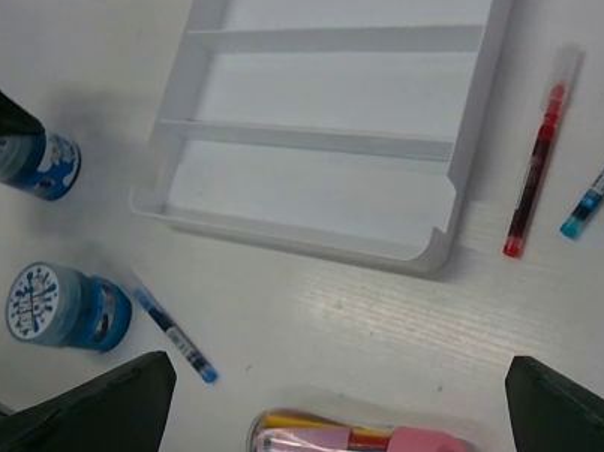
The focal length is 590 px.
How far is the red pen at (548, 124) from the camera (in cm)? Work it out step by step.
Real size ≈ 14.4 cm
Edge pixels: (510, 255), (572, 45)
Apparent size = √((572 − 510)² + (255 − 45)²) = 219 px
Depth = focal length × real size / apparent size = 590 × 14.4 / 219 = 38.8 cm
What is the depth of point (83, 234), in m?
0.541
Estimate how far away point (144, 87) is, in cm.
54.7
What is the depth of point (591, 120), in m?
0.361
